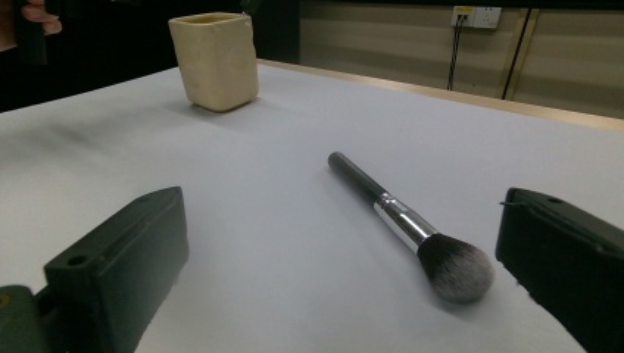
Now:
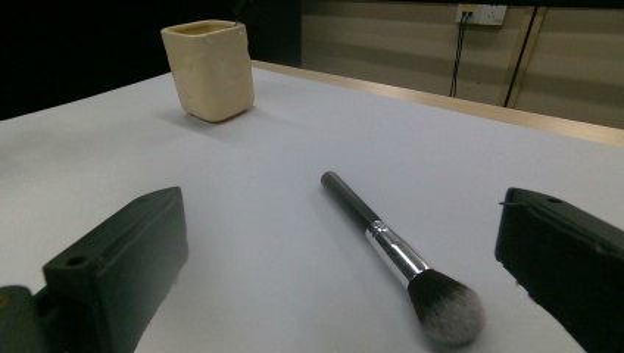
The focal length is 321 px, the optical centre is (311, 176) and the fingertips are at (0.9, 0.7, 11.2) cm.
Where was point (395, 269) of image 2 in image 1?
[404, 236]
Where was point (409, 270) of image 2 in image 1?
[418, 236]
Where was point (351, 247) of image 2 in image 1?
[359, 221]
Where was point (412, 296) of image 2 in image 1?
[422, 259]
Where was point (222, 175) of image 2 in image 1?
[230, 159]
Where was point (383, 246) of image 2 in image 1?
[391, 216]
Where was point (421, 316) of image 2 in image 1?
[432, 276]
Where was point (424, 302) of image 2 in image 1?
[435, 260]
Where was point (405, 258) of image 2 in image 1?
[413, 225]
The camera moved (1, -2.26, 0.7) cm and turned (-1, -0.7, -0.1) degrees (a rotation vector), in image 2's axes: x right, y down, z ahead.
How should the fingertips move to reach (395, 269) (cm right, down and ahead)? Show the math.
In image 1: (404, 236)
Lens distortion: small
Without the rotation = (404, 236) rotated by (1, 0.7, 0.1) degrees = (408, 231)
Disparity in y = 231 - 269 = -38 px
Pixels from centre = 231 - 176 = 55 px
Depth = (focal length * move down - pixels from centre * move ahead) / disparity = (321 * (-2.26) - 55 * 0.7) / (-38) = (-725.46 - 38.5) / (-38) = -763.96 / (-38) = 20.1 cm
Right of the camera = (x - centre x) * depth / focal length = (395 - 311) * 20.1 / 321 = 5.3 cm
Down from the camera = (y - centre y) * depth / focal length = (269 - 176) * 20.1 / 321 = 5.8 cm
From the fingertips = (right, down, depth) - fingertips = (5.3, 5.8, 20.1) - (0.9, 0.7, 11.2) = (4.4, 5.1, 8.9) cm
Is that point where the fingertips would close? no
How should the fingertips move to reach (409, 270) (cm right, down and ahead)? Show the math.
In image 1: (418, 236)
Lens distortion: small
Without the rotation = (418, 236) rotated by (1, 0.7, 0.1) degrees = (422, 231)
Disparity in y = 231 - 270 = -39 px
Pixels from centre = 231 - 176 = 55 px
Depth = (focal length * move down - pixels from centre * move ahead) / disparity = (321 * (-2.26) - 55 * 0.7) / (-39) = (-725.46 - 38.5) / (-39) = -763.96 / (-39) = 19.6 cm
Right of the camera = (x - centre x) * depth / focal length = (409 - 311) * 19.6 / 321 = 6.0 cm
Down from the camera = (y - centre y) * depth / focal length = (270 - 176) * 19.6 / 321 = 5.7 cm
From the fingertips = (right, down, depth) - fingertips = (6.0, 5.7, 19.6) - (0.9, 0.7, 11.2) = (5.1, 5.0, 8.4) cm
Is that point where the fingertips would close? no
